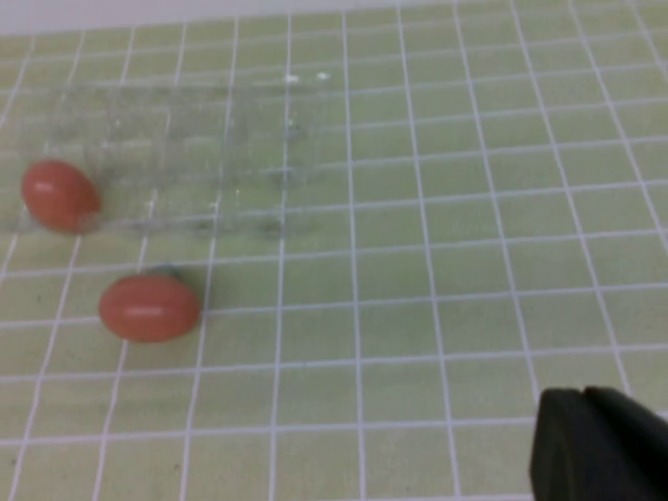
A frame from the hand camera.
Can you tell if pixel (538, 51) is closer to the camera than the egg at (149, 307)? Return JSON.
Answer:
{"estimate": false}
